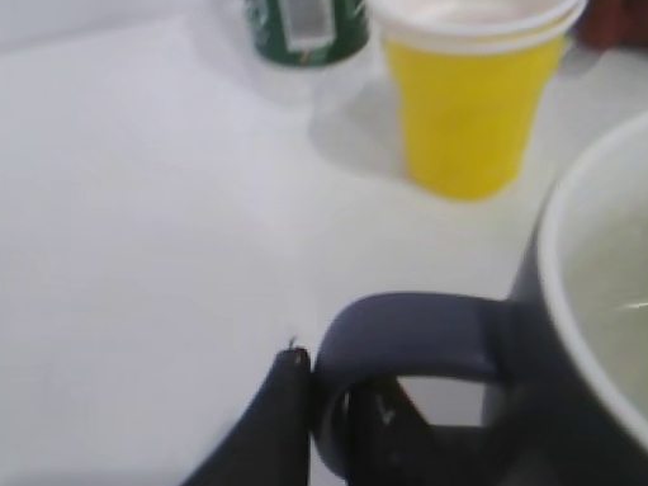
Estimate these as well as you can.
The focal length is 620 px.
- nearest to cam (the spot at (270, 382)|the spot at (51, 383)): the spot at (270, 382)
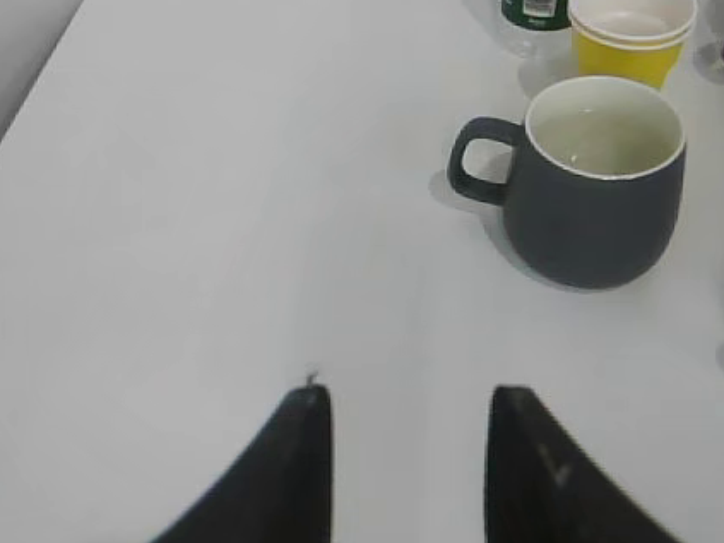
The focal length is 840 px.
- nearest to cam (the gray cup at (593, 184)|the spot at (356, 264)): the gray cup at (593, 184)
